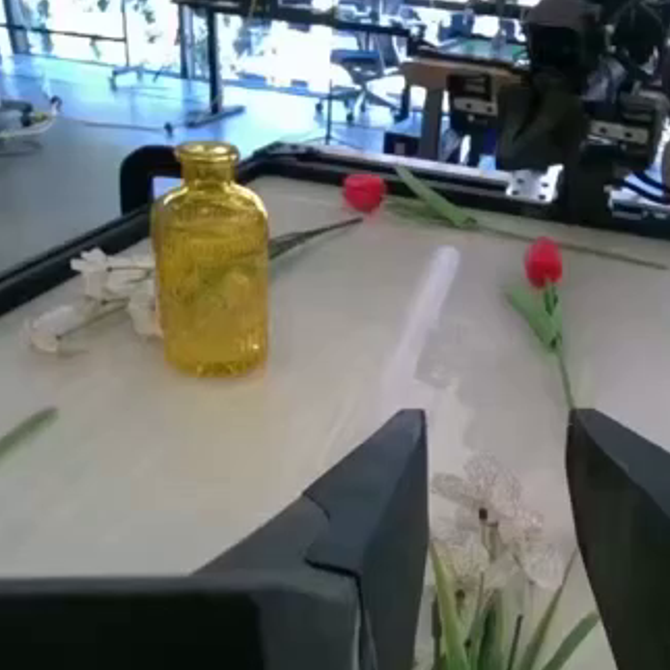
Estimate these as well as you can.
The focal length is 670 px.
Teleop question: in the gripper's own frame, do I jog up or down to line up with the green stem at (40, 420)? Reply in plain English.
In gripper coordinates, pointing straight at the green stem at (40, 420) requires the gripper to move down.

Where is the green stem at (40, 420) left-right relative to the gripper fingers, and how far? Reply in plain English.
The TCP must translate sideways to align with the green stem at (40, 420), by 218 millimeters left.

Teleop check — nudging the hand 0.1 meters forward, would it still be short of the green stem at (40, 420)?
yes

